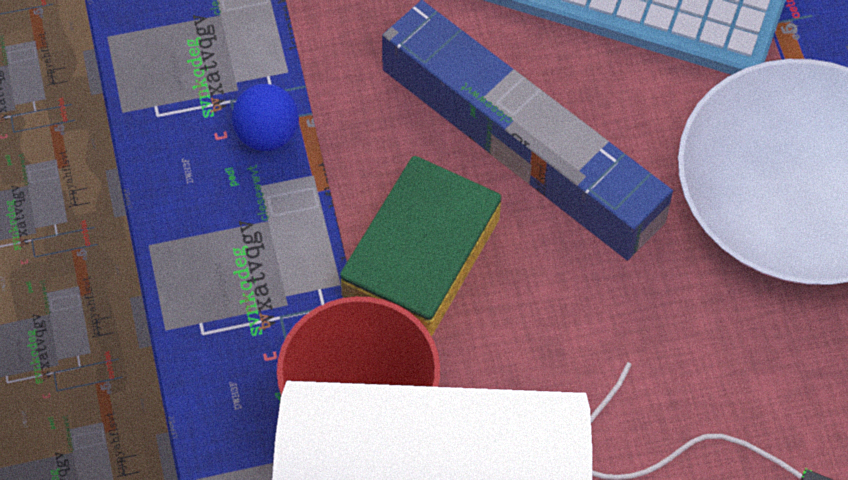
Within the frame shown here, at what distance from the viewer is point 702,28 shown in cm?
134.8

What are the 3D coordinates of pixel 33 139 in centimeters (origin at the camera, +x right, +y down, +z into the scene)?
(-44.4, -11.4, 232.3)

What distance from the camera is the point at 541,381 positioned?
1.240m

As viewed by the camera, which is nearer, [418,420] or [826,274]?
[418,420]

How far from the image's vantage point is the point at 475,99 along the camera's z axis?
4.219 ft

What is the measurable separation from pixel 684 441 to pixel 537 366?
0.100 m

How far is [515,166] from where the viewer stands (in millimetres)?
1301

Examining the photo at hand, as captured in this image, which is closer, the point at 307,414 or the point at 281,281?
the point at 307,414

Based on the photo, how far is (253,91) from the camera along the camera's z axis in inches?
50.86

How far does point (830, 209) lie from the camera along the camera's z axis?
4.247 feet

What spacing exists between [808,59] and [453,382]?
0.309 metres

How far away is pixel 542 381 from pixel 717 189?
172 mm

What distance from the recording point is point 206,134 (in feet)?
4.343

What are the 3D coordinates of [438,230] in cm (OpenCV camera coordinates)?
(0.9, -0.6, 125.4)

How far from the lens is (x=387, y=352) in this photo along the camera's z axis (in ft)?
3.920

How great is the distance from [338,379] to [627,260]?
0.201 m
